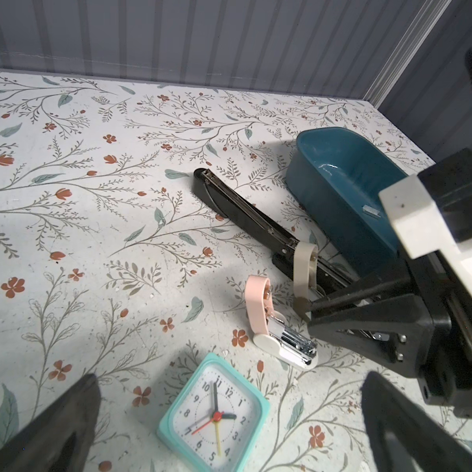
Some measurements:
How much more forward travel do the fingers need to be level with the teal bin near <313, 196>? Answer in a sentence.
Moving straight along its axis, the tool tip reaches the level of the teal bin near <313, 196> after 286 mm.

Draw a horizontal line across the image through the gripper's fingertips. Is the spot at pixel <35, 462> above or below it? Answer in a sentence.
In the image, the spot at pixel <35, 462> is below the gripper's fingertips.

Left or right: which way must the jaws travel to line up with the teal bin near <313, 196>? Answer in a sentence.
Compared with the jaws, the teal bin near <313, 196> is off to the right.

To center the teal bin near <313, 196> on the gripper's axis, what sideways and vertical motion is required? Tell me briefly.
Shift 119 mm to the right and 30 mm down.

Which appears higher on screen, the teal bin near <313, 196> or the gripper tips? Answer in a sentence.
The teal bin near <313, 196> is higher in the image.

